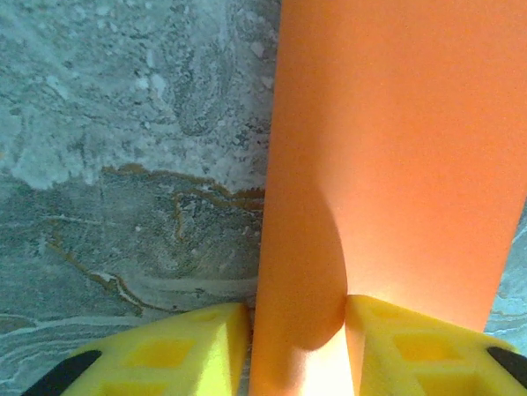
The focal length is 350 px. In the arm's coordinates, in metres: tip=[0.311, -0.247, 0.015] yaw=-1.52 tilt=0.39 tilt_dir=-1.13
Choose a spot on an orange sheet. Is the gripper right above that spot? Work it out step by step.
Orange sheet: at (419, 78)
Where the gripper would land: (291, 315)
Error right in the picture ≈ 0.029 m
Error up in the picture ≈ 0.061 m
Picture right, in the arm's axes = (cos(yaw), sin(yaw)) = (cos(-1.52), sin(-1.52)) = (0.051, -0.999)
Picture up, in the arm's axes = (-sin(yaw), cos(yaw)) = (0.999, 0.051)
Move = error right · picture right + error up · picture up = 0.029 · (0.051, -0.999) + 0.061 · (0.999, 0.051) = (0.062, -0.026) m
Target = tip + move = (0.311, -0.247) + (0.062, -0.026) = (0.373, -0.273) m
Distance to move = √(0.062² + (-0.026)²) = 0.067 m
Lined up (within 0.02 m)? 0.067 ≥ 0.02, so no
